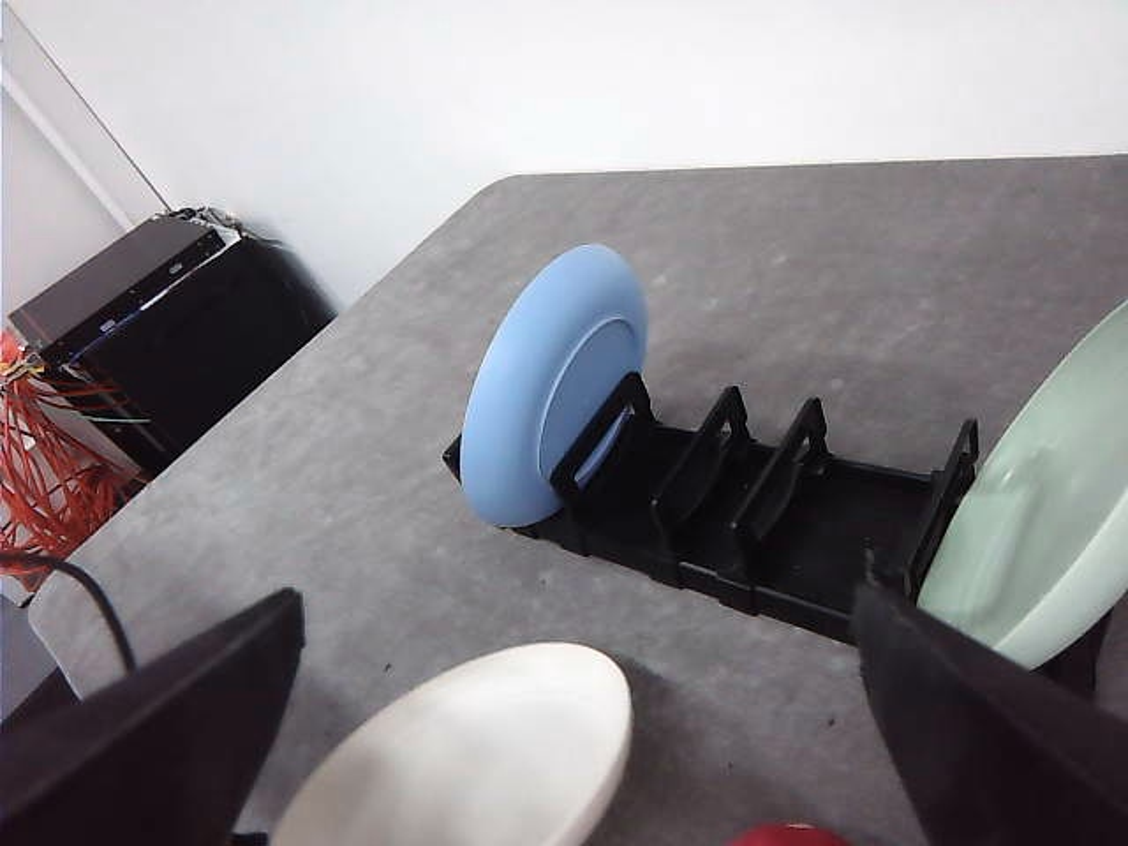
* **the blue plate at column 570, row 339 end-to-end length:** 18.2 cm
